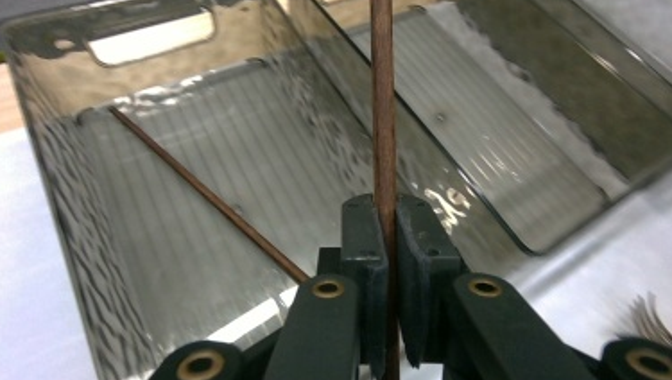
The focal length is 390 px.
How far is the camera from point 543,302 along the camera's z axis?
9.83 inches

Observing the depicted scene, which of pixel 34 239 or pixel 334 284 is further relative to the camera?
pixel 34 239

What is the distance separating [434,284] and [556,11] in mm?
312

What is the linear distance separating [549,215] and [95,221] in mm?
299

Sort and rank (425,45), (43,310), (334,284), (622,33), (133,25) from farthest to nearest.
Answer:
(622,33) > (425,45) > (133,25) > (43,310) > (334,284)

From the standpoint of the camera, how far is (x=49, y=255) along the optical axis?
23.8cm

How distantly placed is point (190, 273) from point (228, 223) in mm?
39

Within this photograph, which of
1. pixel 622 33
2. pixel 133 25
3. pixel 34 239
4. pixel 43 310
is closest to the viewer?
pixel 43 310

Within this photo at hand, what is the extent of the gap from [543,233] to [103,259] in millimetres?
279

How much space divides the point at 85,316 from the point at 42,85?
0.17 meters

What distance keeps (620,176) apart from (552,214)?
0.06m

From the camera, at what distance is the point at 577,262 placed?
0.27 m

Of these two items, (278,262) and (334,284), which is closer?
(334,284)

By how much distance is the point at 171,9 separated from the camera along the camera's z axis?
0.26m

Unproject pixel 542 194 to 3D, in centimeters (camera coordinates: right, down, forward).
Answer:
(15.7, 0.3, 28.9)

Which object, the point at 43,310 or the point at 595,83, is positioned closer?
the point at 43,310

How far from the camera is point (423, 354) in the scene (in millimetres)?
77

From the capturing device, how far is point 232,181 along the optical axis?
27.2cm

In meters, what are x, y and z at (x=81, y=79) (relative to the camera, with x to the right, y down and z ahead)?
(-0.176, -0.076, 0.277)

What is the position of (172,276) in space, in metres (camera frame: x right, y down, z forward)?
(-0.098, 0.052, 0.236)

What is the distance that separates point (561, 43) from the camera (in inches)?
10.99

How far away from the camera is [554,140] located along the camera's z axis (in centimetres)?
31.4

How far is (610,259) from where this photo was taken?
10.59 inches
